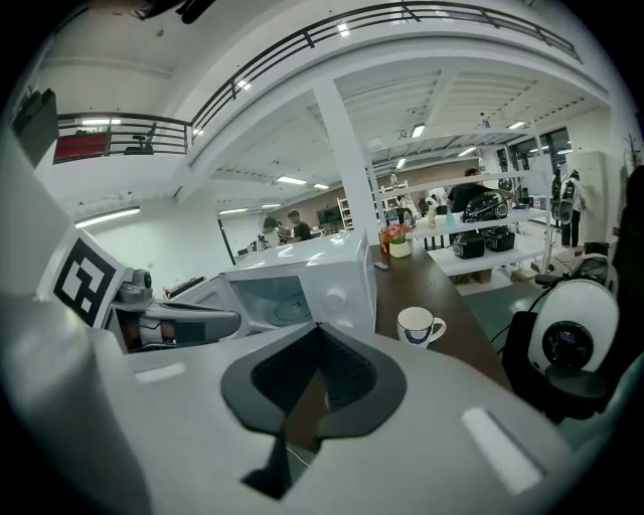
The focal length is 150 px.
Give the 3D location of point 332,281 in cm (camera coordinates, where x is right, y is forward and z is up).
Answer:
(2.1, 26.4, -5.0)

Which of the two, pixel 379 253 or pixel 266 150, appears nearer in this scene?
pixel 379 253

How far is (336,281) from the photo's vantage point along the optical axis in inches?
10.29

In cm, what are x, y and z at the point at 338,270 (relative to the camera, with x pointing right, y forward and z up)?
(3.1, 25.3, -2.9)

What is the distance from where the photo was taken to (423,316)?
0.867ft

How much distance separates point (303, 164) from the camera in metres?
3.623

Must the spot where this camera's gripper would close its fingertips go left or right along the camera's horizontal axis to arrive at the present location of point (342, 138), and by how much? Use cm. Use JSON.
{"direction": "right", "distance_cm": 19.1}

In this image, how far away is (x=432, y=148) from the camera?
125.2cm

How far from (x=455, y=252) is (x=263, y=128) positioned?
2.599 m

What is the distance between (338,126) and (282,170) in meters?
3.018

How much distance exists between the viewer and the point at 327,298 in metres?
0.266

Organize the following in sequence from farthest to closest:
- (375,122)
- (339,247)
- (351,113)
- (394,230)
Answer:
(375,122), (351,113), (394,230), (339,247)

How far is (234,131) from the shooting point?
4.602 feet

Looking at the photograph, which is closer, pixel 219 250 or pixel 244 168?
pixel 244 168

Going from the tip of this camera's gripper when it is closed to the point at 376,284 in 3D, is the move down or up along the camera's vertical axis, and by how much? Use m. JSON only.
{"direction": "down", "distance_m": 0.080}

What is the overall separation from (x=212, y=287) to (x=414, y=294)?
0.644 meters

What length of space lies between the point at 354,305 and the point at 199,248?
4.061 m

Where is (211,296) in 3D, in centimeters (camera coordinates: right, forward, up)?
(-31.8, 38.2, -12.8)

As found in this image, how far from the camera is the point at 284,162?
3.170 meters

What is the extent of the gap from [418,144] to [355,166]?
659 millimetres

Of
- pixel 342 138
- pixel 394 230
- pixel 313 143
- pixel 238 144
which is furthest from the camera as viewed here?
pixel 313 143

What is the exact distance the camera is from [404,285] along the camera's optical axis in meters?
0.540

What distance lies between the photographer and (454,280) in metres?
1.501

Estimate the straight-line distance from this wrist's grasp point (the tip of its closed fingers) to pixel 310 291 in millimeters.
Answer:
226

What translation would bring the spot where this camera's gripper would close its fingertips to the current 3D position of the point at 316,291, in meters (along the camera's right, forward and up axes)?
(-0.001, 0.180, -0.021)

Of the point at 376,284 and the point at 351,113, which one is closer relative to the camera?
the point at 376,284

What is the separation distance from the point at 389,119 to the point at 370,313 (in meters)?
3.266
